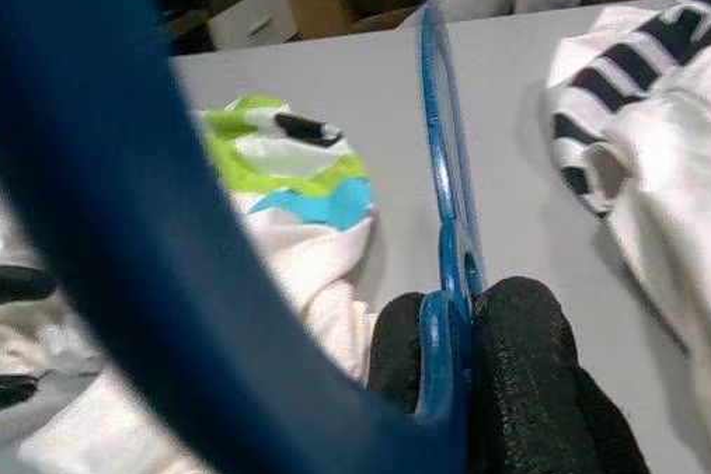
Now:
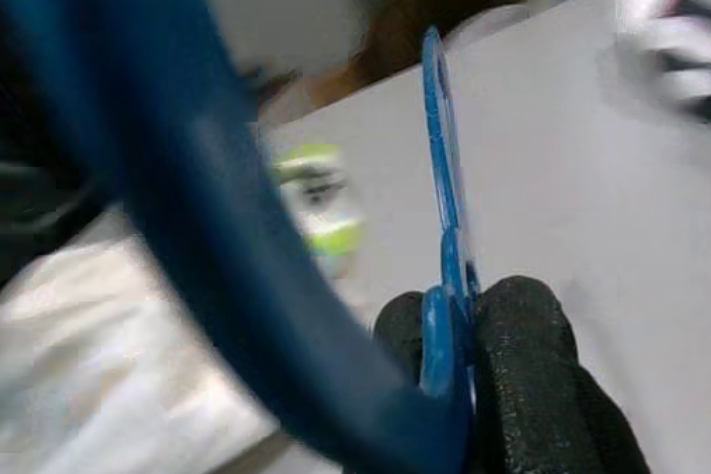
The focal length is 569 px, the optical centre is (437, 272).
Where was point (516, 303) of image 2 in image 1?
on the gripper
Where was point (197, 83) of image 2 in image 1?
on the gripper
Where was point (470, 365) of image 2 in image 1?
on the gripper
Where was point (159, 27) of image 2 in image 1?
on the gripper
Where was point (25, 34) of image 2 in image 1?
on the gripper
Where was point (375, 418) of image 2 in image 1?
on the gripper
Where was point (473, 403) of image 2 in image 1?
on the gripper
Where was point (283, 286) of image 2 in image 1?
on the gripper
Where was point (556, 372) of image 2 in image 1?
on the gripper
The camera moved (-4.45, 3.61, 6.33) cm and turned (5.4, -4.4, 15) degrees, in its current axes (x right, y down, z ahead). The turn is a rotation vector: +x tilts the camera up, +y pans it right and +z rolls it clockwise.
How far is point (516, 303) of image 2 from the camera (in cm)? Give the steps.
In image 1: it moves with the camera, so can't triangulate
Estimated depth ≈ 7.9 cm
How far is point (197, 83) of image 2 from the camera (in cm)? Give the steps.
In image 1: it moves with the camera, so can't triangulate
Estimated depth ≈ 4.5 cm
